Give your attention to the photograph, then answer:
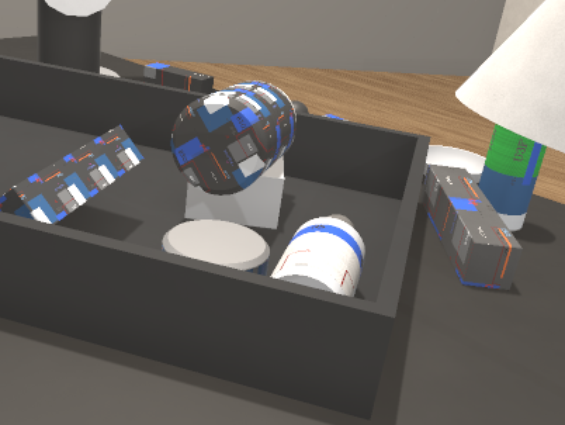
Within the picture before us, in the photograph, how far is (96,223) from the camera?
2.114 ft

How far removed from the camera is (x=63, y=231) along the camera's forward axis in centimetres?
46.2

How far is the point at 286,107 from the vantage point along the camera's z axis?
697 mm

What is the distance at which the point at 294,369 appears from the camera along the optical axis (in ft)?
1.48

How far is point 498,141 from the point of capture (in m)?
0.74

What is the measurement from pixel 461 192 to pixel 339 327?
1.141 feet

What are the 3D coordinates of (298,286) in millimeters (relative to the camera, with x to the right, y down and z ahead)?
(10, 45, 440)

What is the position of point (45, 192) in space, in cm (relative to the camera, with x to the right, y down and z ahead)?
(-16.9, -1.5, 50.9)

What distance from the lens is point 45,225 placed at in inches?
18.33

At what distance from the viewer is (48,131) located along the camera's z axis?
85.3cm

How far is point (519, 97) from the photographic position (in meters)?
0.31
